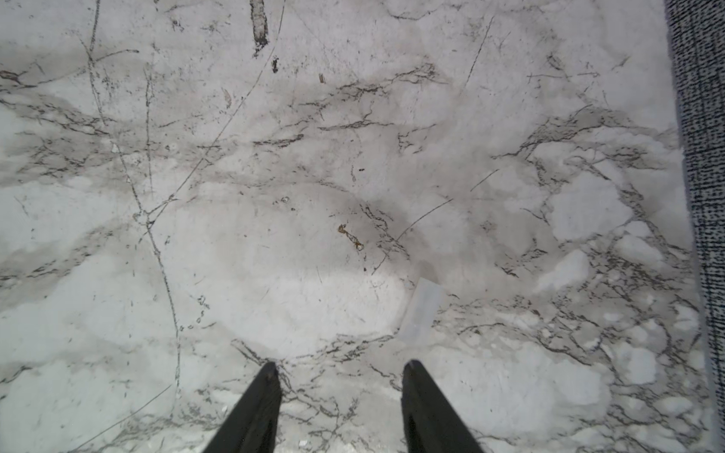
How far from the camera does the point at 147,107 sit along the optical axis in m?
0.16

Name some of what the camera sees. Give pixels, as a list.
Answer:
- clear pen cap (422, 309)

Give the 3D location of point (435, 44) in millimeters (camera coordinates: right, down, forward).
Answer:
(47, -111, 188)

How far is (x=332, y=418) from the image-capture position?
0.17 meters

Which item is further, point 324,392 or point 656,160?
point 656,160

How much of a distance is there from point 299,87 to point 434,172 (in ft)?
0.32

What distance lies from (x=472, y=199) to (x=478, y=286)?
51mm

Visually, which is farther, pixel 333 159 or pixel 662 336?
pixel 662 336

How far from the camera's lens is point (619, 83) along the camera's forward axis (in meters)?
0.21

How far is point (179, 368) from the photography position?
0.15 metres

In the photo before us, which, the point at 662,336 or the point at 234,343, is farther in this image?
the point at 662,336

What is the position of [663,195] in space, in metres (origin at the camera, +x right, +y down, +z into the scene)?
(0.202, -0.020, 0.207)

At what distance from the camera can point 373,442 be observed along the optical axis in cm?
16.8

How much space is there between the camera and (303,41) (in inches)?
6.87

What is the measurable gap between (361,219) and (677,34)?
0.858ft

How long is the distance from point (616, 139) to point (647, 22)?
0.09 meters

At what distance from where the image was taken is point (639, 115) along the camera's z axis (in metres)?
0.21

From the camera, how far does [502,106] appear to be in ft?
0.63
